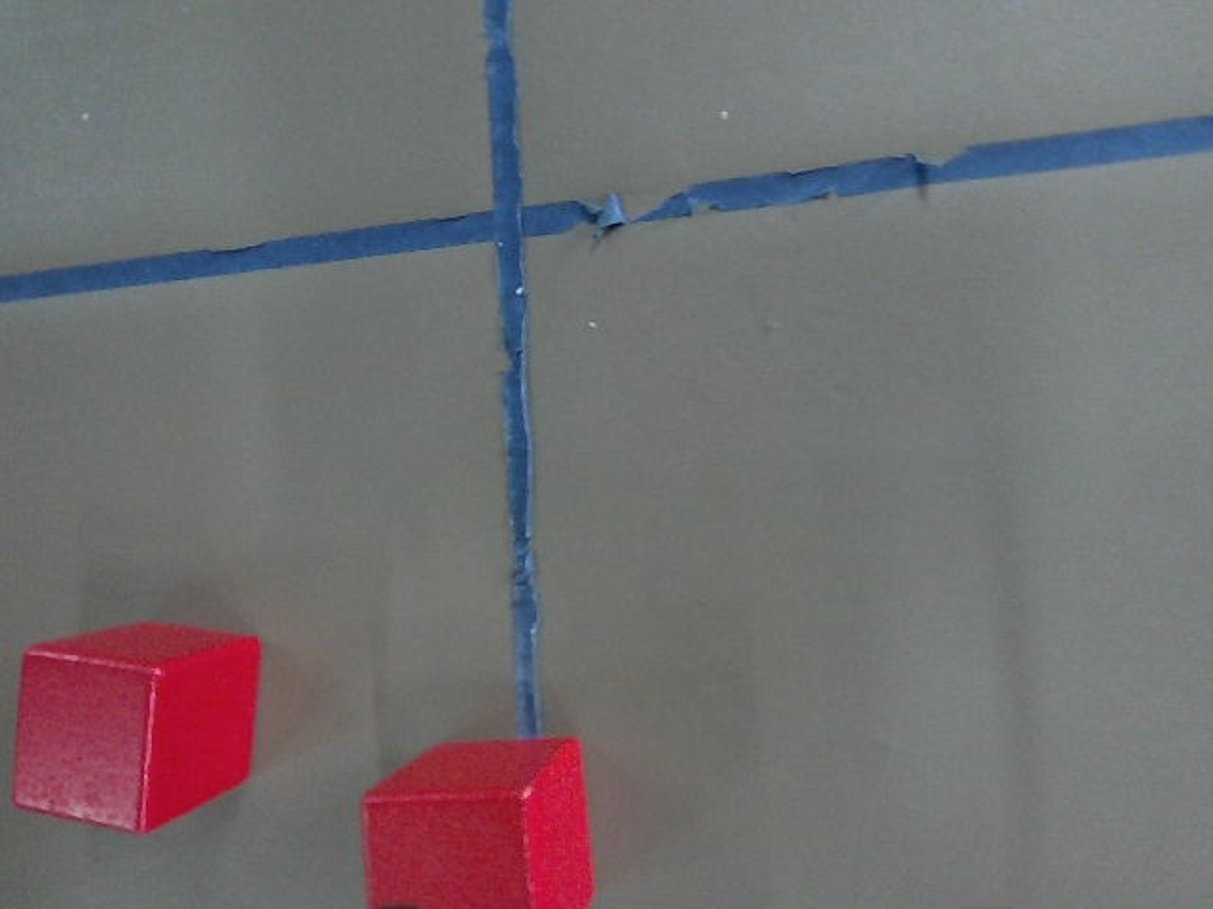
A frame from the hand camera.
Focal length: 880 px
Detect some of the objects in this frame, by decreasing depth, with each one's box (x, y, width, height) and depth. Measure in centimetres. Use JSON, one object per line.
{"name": "blue tape", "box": [483, 0, 59, 737], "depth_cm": 28.7}
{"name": "red cube", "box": [13, 623, 247, 210], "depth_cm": 24.9}
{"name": "blue tape", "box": [0, 117, 1213, 186], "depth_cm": 24.3}
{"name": "red cube", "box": [364, 739, 229, 170], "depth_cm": 22.5}

